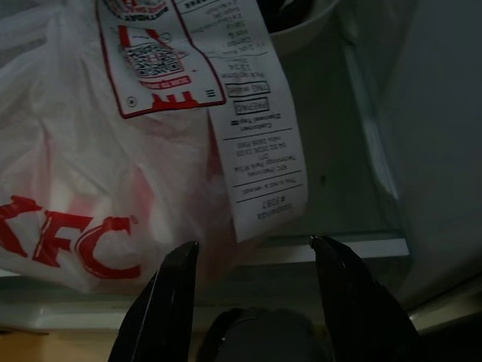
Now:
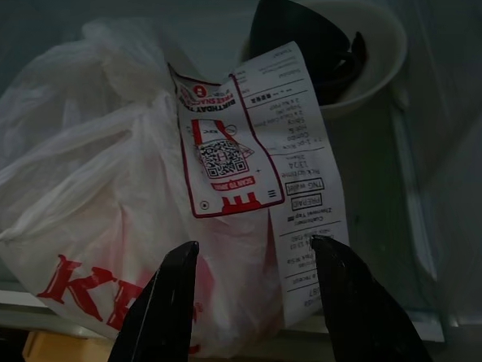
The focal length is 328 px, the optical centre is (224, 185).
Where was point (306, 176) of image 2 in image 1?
[249, 79]
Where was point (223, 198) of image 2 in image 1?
[154, 95]
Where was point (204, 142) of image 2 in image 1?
[132, 46]
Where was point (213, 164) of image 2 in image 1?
[142, 65]
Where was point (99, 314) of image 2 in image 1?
[22, 248]
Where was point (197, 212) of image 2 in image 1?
[124, 111]
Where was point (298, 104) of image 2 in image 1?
[237, 6]
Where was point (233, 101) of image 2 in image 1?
[166, 8]
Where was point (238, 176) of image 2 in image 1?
[171, 76]
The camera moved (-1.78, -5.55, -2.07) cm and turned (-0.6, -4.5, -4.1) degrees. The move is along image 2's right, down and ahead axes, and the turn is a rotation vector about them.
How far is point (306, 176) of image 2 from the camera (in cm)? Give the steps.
Same point in image 1: (249, 79)
Lens distortion: small
With the camera's turn undone = (249, 79) rotated by (0.6, 4.5, 4.1) degrees = (283, 77)
Shift in y = 77 − 176 = -99 px
Pixels from centre = 77 − 185 = -108 px
Depth = (focal length × move down − pixels from centre × move ahead) ÷ shift = (328 × (-5.55) − (-108) × (-2.07)) ÷ (-99) = (-1820.4 − 223.56) ÷ (-99) = -2043.96 ÷ (-99) = 20.6 cm
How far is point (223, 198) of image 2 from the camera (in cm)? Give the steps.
Same point in image 1: (154, 95)
Lens distortion: small
With the camera's turn undone = (154, 95) rotated by (0.6, 4.5, 4.1) degrees = (187, 89)
Shift in y = 89 − 198 = -109 px
Pixels from centre = 89 − 185 = -96 px
Depth = (focal length × move down − pixels from centre × move ahead) ÷ shift = (328 × (-5.55) − (-96) × (-2.07)) ÷ (-109) = (-1820.4 − 198.72) ÷ (-109) = -2019.12 ÷ (-109) = 18.5 cm
